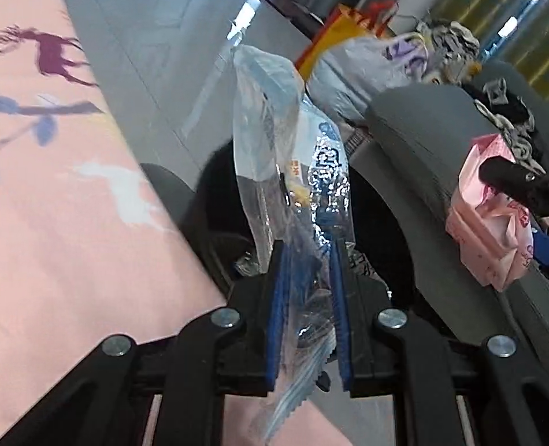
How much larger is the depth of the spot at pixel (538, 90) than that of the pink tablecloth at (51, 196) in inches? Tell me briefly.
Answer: My estimate is 43.9 inches.
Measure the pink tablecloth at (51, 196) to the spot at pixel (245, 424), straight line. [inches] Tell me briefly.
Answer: ~7.3 inches
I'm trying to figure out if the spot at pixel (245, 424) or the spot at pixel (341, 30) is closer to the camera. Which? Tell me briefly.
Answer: The spot at pixel (245, 424), it seems.
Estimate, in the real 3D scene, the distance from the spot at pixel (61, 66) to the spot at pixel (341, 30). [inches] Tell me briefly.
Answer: roughly 43.2 inches
